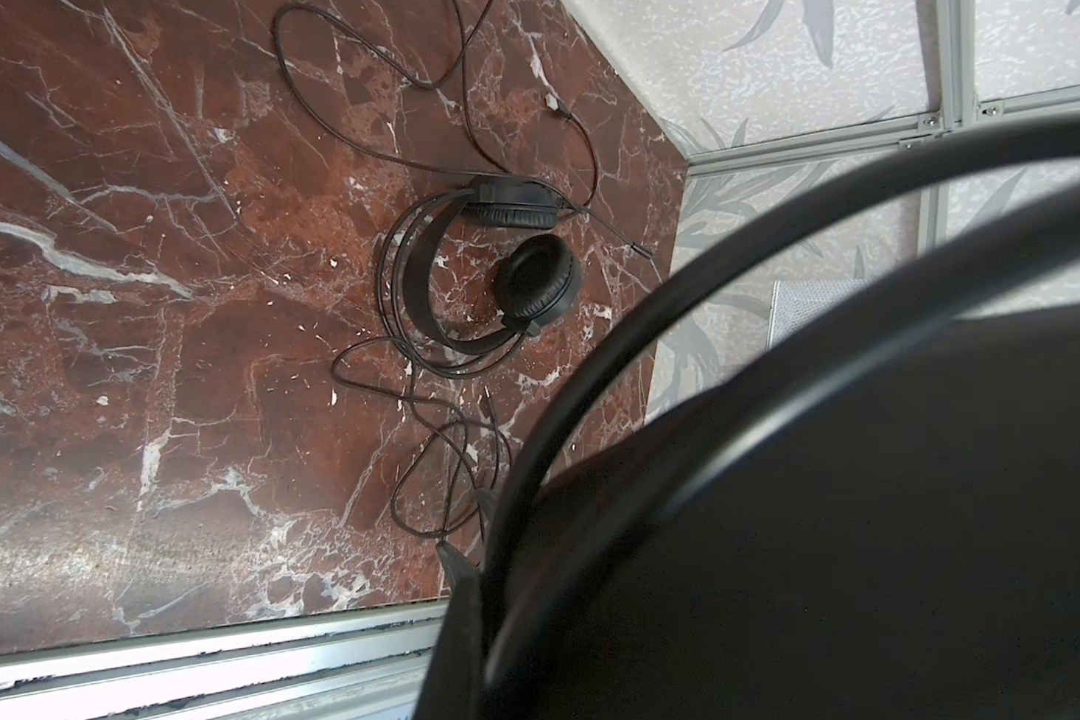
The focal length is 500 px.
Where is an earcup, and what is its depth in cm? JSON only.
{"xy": [538, 275], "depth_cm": 54.5}
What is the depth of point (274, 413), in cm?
41.5
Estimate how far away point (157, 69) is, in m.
0.346
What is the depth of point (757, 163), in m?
0.911
